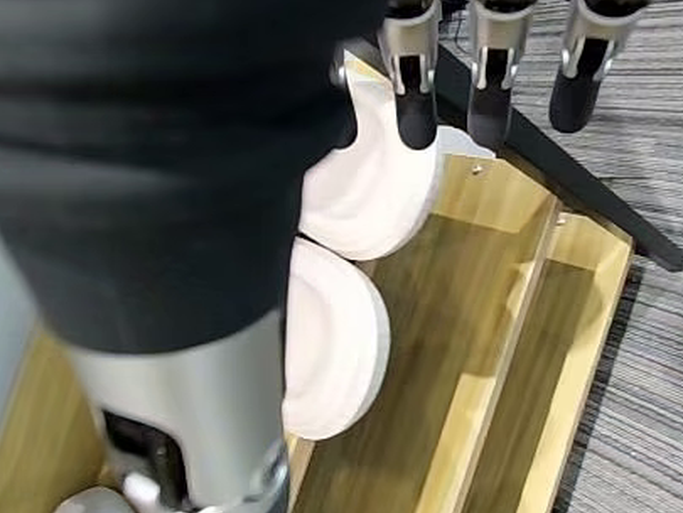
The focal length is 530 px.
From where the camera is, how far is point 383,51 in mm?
147

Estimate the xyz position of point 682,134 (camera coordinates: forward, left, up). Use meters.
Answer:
(0.573, -0.392, 0.140)

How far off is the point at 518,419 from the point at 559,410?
4.2 cm

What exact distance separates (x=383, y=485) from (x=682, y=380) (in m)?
0.341

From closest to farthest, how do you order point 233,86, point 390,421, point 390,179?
point 233,86, point 390,179, point 390,421

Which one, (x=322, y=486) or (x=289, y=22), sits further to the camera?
(x=322, y=486)

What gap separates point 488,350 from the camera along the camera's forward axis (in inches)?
15.35

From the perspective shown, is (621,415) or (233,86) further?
(621,415)

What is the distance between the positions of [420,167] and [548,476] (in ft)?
1.365

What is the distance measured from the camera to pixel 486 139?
0.601ft

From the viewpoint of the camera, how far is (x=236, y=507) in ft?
0.212

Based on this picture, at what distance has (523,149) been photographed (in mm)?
306

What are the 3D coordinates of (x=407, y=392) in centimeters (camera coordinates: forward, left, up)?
(42.8, -5.5, -11.2)

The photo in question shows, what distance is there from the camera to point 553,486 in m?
0.512

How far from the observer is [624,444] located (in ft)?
1.811

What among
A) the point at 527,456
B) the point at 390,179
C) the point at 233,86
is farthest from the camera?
the point at 527,456

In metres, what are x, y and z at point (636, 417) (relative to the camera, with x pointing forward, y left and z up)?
(0.549, -0.321, -0.175)

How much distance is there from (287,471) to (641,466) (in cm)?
59.8

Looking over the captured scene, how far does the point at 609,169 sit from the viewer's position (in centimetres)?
62.5

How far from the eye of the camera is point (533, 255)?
0.382 meters

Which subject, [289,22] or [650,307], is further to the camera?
[650,307]

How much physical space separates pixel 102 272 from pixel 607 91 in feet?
2.397
